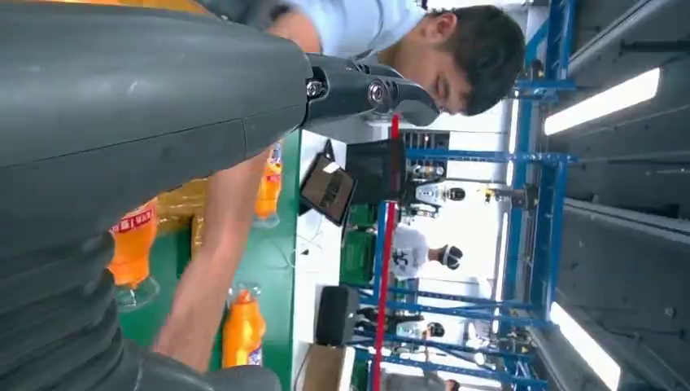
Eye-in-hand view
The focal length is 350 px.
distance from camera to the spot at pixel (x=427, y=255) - 284cm.
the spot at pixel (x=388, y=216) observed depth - 251cm.
